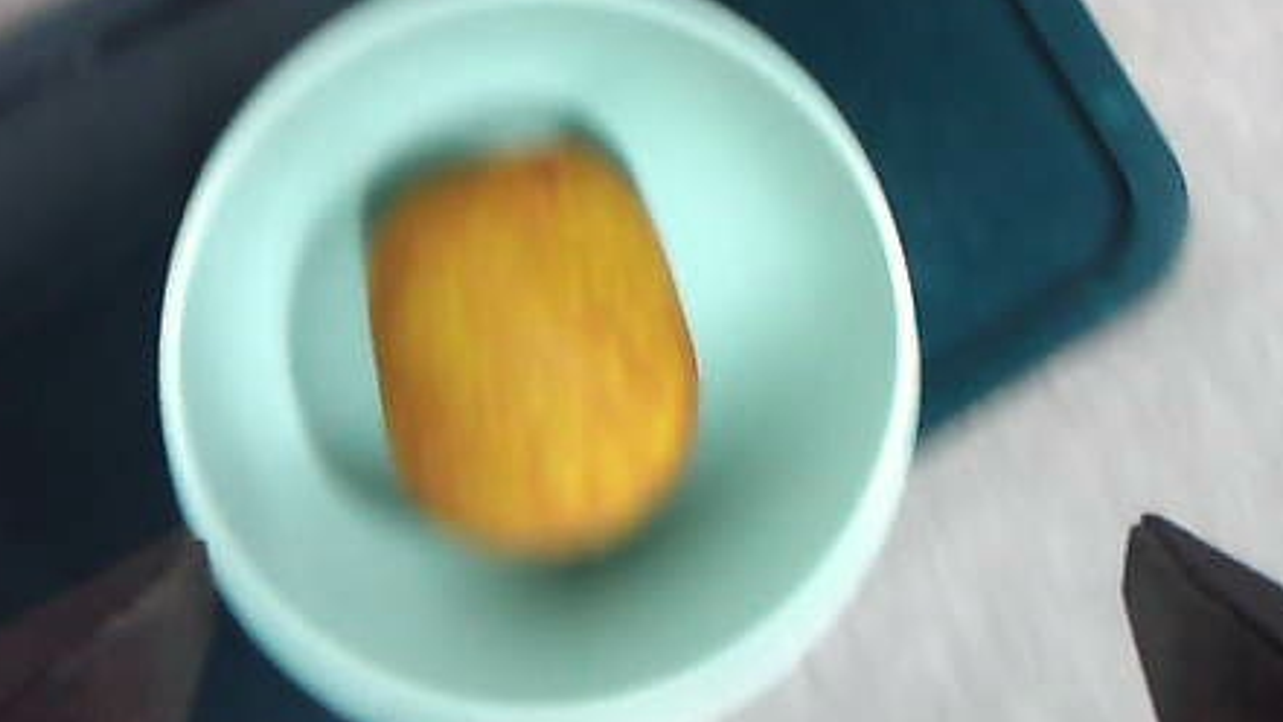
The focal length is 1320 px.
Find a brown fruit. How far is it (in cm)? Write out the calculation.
Position in the image: (530, 336)
Edge pixels: (382, 387), (685, 326)
Span in the image = sqrt((685 - 382)**2 + (387 - 326)**2) = 309 px
Actual span ~ 5.4 cm
Distance = focal length * actual span / span in the image = 1320 * 5.4 / 309 = 23.1 cm
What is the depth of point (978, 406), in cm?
27.9
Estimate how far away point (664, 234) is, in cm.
26.3
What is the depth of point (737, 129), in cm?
23.9
